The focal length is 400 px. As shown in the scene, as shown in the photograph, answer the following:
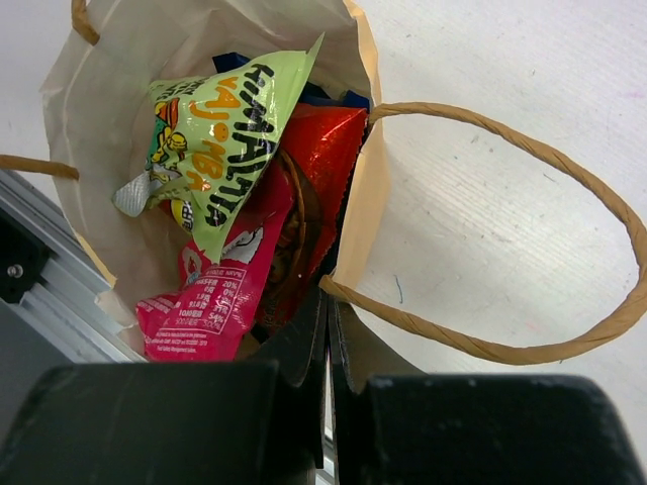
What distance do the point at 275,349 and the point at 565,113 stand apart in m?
0.312

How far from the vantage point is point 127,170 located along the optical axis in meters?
0.182

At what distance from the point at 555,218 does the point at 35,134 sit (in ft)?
1.601

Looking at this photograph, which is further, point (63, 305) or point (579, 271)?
point (63, 305)

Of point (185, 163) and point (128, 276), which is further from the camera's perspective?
point (128, 276)

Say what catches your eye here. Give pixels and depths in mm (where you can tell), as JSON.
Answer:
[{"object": "ribbed aluminium rail", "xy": [45, 217], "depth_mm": 396}, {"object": "twisted-paper loop handle", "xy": [568, 349]}, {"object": "bag wall", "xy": [356, 202], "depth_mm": 144}, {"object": "pink packet", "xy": [217, 298], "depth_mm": 134}, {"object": "green packet", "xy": [222, 131], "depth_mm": 147}]

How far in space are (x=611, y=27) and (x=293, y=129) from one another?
29.0 cm

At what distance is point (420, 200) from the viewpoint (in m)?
0.323

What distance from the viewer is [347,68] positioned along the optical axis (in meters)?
0.153

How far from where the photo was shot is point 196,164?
0.150 m

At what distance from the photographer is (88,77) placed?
0.155 m

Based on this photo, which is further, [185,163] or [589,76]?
[589,76]

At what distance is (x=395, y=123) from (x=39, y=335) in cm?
40.5

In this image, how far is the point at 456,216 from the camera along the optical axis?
31.7 centimetres

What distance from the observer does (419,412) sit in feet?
0.103

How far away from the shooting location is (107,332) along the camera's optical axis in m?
0.382

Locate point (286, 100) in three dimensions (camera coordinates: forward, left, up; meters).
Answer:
(0.146, 0.017, 0.055)

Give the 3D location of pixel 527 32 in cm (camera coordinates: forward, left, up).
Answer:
(30.4, -15.1, 16.7)
